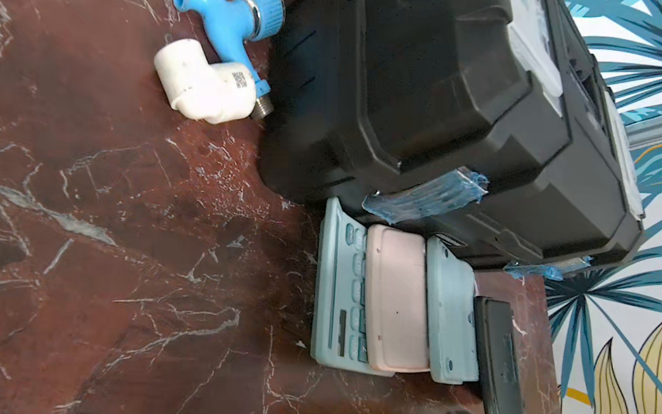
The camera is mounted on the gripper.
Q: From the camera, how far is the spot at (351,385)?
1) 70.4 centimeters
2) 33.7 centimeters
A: 2
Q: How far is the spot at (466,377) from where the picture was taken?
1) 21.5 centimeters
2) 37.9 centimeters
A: 2
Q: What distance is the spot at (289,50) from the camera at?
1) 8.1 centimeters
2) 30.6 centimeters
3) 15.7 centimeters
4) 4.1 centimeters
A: 2
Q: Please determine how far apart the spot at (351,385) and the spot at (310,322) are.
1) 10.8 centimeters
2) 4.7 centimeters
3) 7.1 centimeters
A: 3
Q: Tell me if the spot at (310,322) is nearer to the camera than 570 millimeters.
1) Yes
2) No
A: 1
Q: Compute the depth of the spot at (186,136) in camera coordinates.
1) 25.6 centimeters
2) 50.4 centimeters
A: 1
